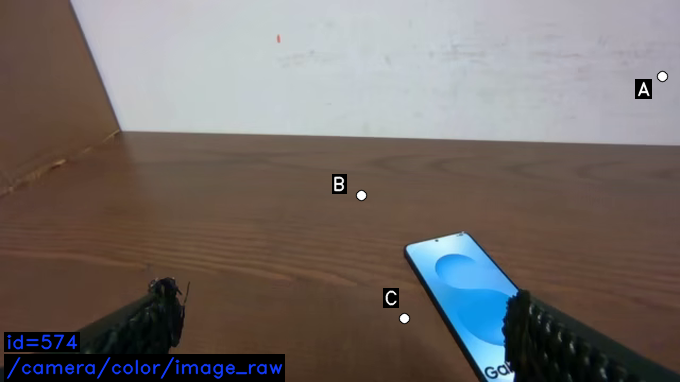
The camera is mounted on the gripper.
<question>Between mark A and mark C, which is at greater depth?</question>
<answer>mark A</answer>
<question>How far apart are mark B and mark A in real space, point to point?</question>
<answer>Looks like 48.9 centimetres.</answer>
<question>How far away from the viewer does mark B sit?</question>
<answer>45.5 centimetres from the camera.</answer>
